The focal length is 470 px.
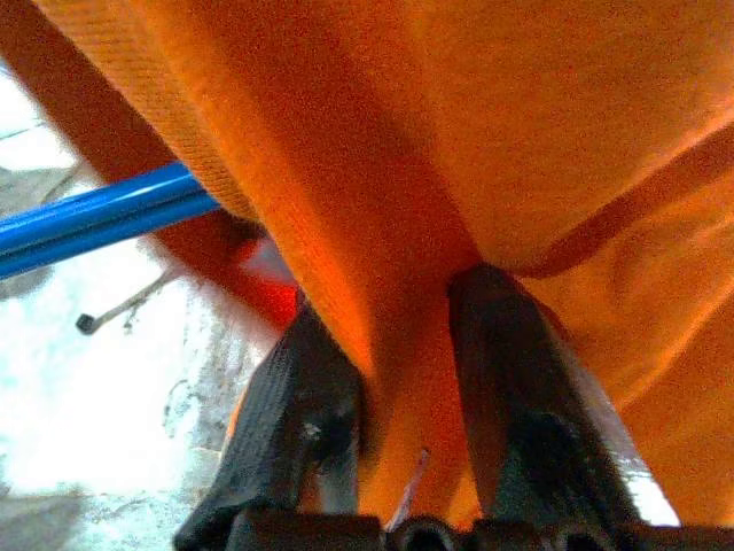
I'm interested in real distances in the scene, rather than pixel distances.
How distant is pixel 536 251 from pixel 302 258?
0.147 ft

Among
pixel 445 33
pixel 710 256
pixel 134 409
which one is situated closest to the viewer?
pixel 445 33

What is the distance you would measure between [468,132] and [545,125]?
0.035ft

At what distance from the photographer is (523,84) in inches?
2.37

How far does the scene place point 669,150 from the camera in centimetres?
6.5

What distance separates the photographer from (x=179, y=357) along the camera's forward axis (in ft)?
2.873

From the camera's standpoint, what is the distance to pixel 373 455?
74 mm

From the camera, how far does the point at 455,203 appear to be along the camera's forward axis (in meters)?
0.080

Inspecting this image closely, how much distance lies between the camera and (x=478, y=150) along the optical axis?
0.070m

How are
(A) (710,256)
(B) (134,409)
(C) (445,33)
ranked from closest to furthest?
(C) (445,33)
(A) (710,256)
(B) (134,409)

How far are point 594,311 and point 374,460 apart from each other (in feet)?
0.178

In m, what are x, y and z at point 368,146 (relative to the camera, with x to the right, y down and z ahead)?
(0.001, -0.018, 0.067)

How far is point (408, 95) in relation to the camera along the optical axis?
65 mm

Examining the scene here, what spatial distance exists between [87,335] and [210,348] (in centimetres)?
23.3

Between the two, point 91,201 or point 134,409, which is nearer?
point 91,201

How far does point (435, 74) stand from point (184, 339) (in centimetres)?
92.0

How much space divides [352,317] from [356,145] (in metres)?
0.025

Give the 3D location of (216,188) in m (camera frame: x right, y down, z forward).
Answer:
(-0.021, -0.011, 0.064)

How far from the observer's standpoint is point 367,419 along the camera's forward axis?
69 mm

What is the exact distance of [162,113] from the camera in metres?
0.060

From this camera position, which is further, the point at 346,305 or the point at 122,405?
the point at 122,405

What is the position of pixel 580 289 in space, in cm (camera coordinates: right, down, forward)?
(4.3, 0.4, 9.3)

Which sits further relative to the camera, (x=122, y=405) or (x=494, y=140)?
(x=122, y=405)
